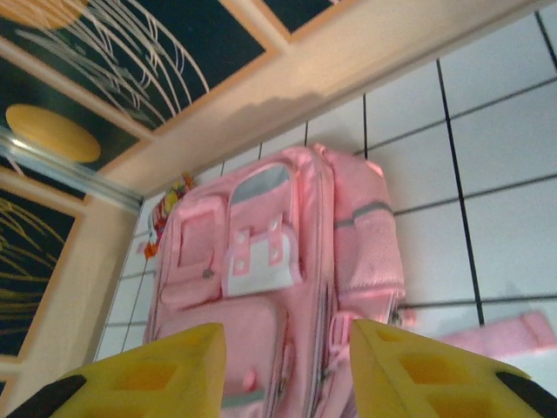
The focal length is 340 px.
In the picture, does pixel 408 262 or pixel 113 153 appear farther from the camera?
pixel 113 153

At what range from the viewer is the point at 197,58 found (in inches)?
20.03

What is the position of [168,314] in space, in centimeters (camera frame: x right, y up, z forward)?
(-14.5, -13.5, 45.2)

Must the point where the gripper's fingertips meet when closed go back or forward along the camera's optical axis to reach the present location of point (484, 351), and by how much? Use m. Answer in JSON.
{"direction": "forward", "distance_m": 0.175}

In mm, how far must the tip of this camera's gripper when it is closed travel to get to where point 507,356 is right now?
249

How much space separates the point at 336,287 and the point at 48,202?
0.73 metres

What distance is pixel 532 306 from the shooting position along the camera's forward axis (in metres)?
0.26

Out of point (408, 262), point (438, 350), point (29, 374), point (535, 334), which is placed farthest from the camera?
point (29, 374)

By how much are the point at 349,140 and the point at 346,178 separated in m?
0.12

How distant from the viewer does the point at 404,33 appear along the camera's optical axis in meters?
0.43

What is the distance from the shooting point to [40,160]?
759mm

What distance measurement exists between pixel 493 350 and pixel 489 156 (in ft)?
0.58

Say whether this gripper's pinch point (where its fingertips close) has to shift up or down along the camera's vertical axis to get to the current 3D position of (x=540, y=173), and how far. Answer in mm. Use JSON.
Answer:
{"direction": "up", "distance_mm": 68}

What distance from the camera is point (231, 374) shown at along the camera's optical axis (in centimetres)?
35.1

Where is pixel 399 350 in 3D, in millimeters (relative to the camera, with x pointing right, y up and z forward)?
(26, -29, 72)

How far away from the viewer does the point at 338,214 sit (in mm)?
359

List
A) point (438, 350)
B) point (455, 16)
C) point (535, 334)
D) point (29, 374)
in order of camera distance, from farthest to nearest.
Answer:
point (29, 374)
point (455, 16)
point (535, 334)
point (438, 350)

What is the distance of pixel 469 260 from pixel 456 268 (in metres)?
0.01

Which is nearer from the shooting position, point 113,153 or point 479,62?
point 479,62

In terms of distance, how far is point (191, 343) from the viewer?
7.8cm

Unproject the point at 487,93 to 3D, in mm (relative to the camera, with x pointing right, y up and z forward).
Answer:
(220, 125, 358)

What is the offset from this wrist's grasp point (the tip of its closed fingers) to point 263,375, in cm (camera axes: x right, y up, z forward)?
(-1.6, -12.0, 23.0)

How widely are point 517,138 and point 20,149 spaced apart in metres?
0.89

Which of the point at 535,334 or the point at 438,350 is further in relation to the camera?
the point at 535,334

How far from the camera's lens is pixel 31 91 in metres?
0.60

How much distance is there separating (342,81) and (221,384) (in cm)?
49.4

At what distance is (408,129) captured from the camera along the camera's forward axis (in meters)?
0.41
